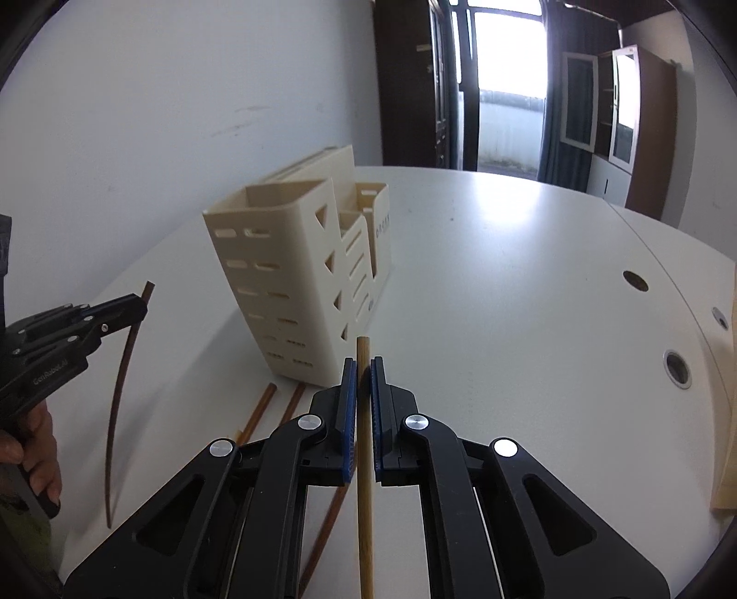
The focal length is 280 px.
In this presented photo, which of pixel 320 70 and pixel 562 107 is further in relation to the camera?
pixel 562 107

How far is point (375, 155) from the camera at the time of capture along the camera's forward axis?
1.983 meters

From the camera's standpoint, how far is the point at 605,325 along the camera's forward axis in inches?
10.17

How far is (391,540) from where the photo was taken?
13.9 centimetres

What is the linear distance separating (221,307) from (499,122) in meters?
3.259

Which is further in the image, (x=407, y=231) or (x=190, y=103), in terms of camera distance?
(x=190, y=103)

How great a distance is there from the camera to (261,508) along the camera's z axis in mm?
46

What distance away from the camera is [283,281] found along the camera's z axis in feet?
0.544

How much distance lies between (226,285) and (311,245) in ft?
0.944

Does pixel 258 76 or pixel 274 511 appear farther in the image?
pixel 258 76

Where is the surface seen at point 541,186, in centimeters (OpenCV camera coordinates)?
(49.0, -32.5, 65.0)

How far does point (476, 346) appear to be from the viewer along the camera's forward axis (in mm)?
264

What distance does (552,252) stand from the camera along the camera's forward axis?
1.267 feet

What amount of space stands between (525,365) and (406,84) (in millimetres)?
2177

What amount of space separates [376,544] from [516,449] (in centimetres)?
14.7

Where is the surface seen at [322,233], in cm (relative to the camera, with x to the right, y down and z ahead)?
(-3.0, -4.2, 17.4)

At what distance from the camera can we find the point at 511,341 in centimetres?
26.4
